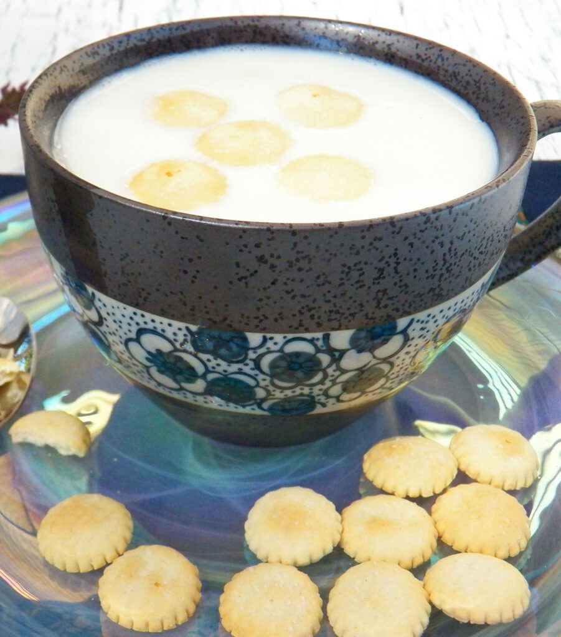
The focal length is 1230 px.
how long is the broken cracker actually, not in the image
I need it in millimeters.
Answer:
20 mm
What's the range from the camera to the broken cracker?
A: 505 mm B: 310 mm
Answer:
B
